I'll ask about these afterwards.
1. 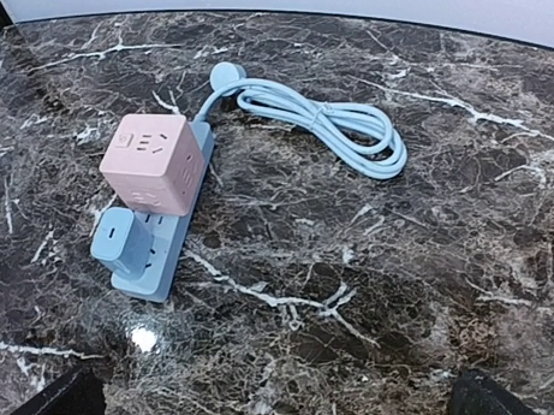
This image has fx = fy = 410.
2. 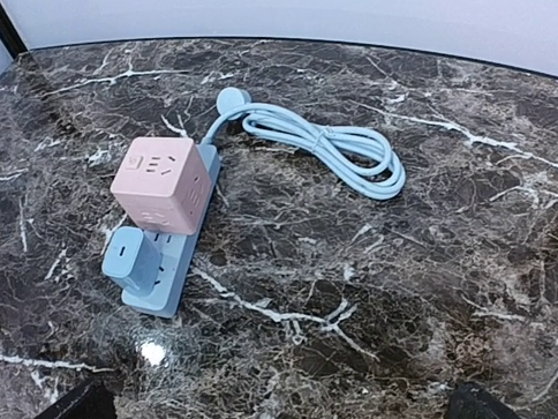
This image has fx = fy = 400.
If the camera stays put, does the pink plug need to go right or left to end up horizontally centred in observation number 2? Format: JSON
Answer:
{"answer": "right"}
